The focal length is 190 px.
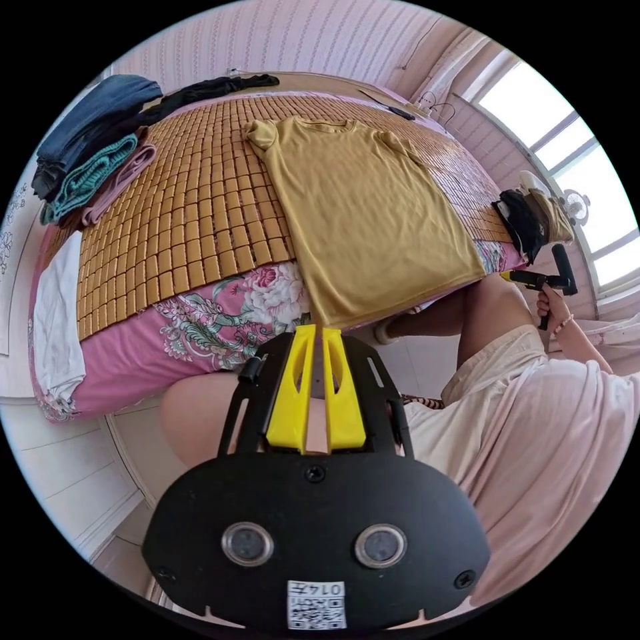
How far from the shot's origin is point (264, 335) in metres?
0.246

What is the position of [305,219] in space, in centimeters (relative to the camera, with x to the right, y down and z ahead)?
(-2.6, -17.1, 27.1)

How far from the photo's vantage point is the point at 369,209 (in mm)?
305

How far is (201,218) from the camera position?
236mm

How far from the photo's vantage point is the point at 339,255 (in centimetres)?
27.5

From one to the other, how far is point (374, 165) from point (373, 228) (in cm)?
22.5

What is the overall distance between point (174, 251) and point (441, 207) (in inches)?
22.73

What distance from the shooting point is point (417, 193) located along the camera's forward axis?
35.5 cm

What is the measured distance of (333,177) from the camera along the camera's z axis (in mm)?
304

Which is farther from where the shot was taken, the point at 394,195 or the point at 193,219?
the point at 394,195

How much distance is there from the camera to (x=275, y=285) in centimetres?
24.4

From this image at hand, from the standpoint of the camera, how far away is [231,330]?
0.228 metres

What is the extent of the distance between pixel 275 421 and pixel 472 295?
0.568 metres

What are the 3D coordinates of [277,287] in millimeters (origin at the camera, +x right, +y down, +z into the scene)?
(-59, -51, 244)

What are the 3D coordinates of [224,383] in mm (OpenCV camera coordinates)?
(-135, 79, 233)

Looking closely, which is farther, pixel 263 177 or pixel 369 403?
pixel 263 177

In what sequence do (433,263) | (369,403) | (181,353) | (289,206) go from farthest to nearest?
(433,263) > (289,206) > (181,353) > (369,403)

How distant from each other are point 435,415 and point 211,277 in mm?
382

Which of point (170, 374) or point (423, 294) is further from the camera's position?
point (423, 294)

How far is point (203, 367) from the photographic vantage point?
0.754ft

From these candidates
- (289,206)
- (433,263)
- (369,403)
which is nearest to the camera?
(369,403)

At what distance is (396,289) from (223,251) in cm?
27.8

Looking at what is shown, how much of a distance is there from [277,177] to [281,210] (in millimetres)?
81
